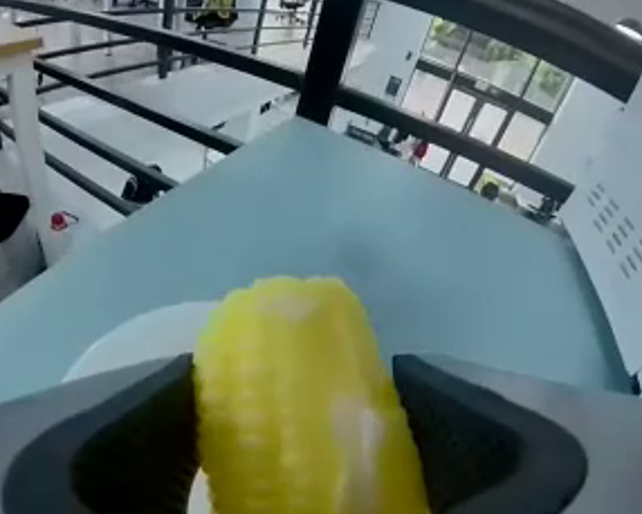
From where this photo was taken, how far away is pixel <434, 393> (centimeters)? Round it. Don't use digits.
Ten centimetres
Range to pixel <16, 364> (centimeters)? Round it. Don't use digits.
Fourteen centimetres
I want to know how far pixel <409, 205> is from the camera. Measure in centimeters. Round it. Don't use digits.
Thirty-five centimetres
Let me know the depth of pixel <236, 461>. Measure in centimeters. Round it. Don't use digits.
Nine centimetres
